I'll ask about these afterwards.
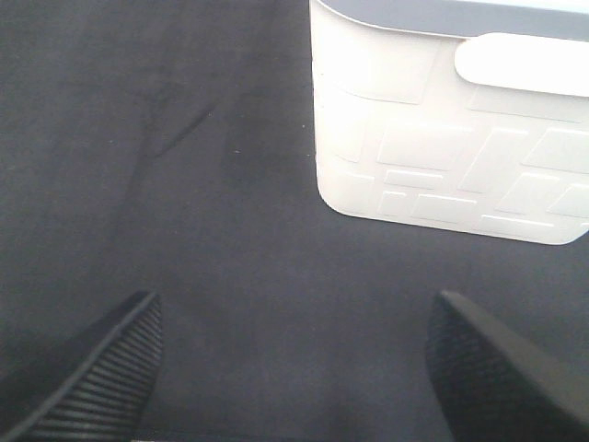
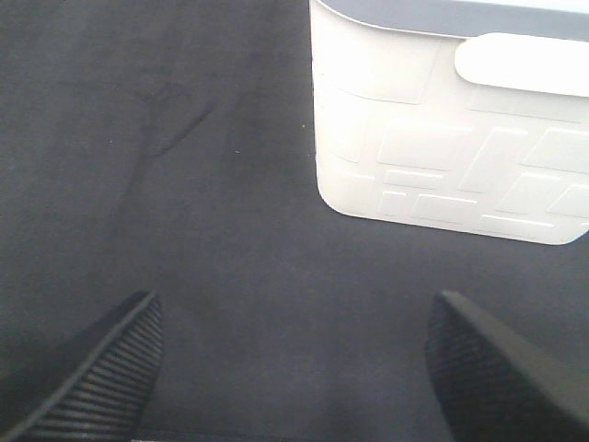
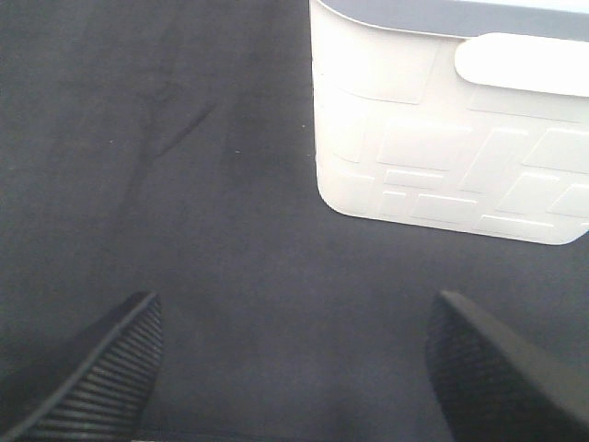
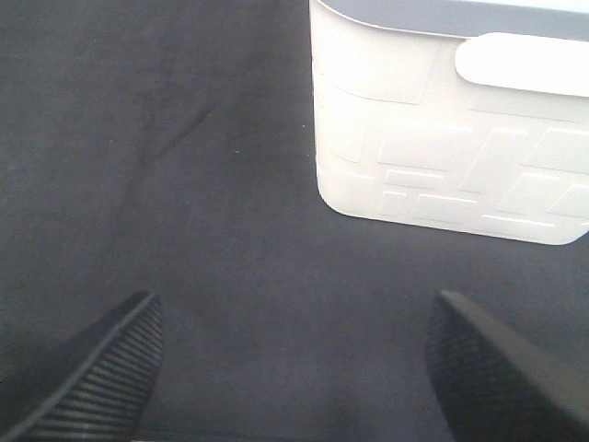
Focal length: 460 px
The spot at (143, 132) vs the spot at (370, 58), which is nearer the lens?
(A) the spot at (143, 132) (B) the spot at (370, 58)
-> (B)
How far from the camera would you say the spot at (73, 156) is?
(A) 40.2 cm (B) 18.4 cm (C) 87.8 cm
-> (A)
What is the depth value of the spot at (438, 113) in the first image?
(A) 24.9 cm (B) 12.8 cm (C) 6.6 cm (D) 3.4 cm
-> (A)
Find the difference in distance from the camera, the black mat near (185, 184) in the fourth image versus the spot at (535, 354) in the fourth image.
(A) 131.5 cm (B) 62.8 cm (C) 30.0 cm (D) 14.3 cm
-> (C)
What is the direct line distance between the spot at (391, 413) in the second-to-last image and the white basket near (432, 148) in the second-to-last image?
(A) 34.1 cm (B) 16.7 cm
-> (B)
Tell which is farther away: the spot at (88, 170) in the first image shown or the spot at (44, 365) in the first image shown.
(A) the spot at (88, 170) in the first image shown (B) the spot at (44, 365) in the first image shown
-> (A)
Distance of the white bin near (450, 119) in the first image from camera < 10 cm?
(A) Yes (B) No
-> (B)
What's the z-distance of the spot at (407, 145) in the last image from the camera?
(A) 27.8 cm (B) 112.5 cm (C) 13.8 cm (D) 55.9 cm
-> (A)
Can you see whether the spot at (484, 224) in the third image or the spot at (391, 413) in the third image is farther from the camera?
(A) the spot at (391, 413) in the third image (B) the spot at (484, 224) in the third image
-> (B)
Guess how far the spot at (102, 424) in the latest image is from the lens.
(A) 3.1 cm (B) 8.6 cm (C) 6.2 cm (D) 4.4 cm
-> (B)
